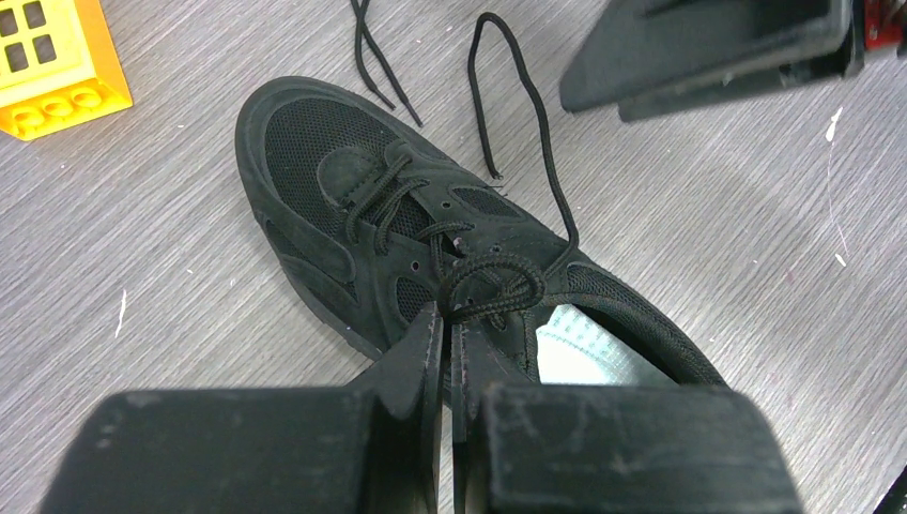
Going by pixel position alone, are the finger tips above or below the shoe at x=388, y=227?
Below
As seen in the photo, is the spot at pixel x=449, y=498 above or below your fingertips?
Below
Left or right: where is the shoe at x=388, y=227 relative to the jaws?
Left
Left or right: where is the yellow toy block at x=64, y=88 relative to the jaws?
Left
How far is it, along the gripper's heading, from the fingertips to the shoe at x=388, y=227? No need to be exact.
Approximately 5cm
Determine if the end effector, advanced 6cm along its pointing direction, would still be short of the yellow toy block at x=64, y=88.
Yes
